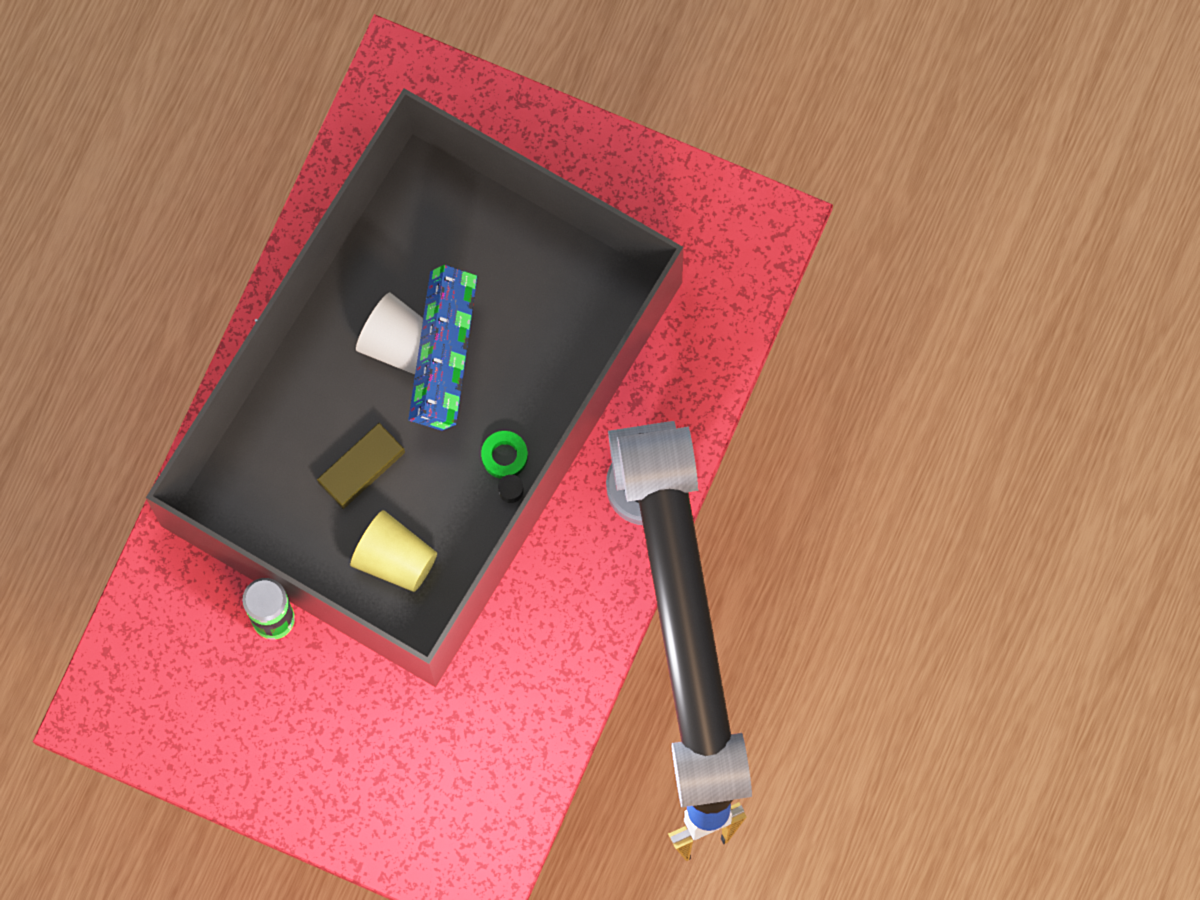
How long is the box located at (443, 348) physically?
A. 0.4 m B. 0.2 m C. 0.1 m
B
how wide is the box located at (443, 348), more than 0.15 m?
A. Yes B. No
B
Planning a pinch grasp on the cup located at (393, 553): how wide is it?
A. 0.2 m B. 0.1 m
B
